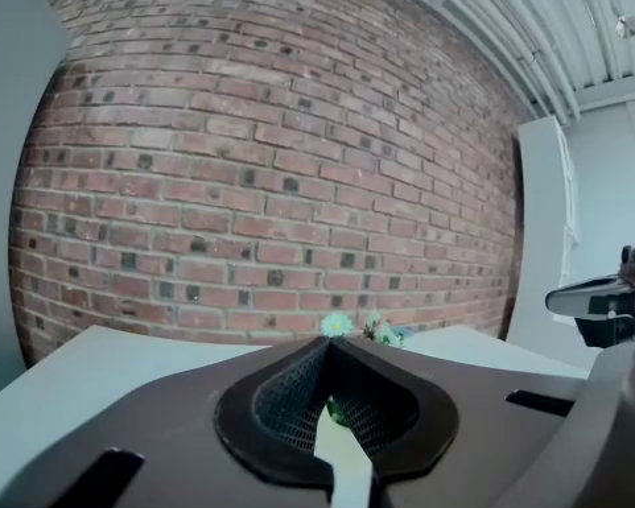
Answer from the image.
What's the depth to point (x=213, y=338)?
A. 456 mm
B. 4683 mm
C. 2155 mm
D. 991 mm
A. 456 mm
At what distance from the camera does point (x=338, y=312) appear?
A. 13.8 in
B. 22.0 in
B. 22.0 in
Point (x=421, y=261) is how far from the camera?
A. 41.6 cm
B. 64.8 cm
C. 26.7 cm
B. 64.8 cm
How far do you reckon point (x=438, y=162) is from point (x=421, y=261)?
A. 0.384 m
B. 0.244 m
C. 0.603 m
A. 0.384 m
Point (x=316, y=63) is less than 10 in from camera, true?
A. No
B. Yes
A. No
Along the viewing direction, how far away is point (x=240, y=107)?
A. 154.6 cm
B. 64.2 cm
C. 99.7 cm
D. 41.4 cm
D. 41.4 cm
